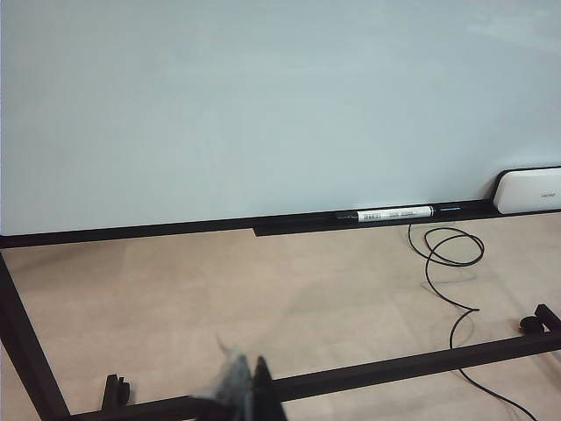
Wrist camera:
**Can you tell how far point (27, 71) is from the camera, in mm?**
375

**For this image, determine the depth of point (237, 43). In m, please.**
0.398

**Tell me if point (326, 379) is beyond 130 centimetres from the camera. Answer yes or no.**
No.

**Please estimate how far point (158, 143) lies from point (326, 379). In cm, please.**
50.3

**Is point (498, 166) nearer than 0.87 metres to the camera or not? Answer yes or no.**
Yes.

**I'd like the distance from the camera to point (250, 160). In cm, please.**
46.9

